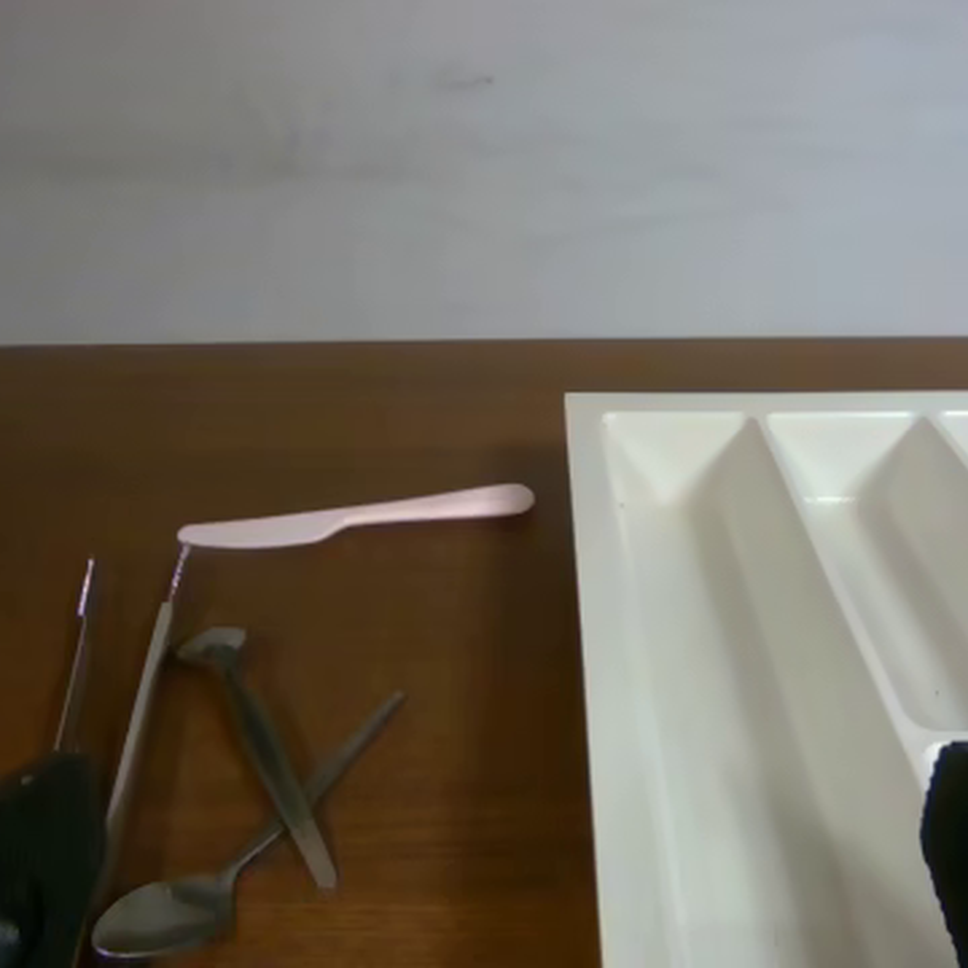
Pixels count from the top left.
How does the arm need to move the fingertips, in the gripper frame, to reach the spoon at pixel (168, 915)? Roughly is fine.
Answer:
left: 11 cm / down: 16 cm / forward: 11 cm
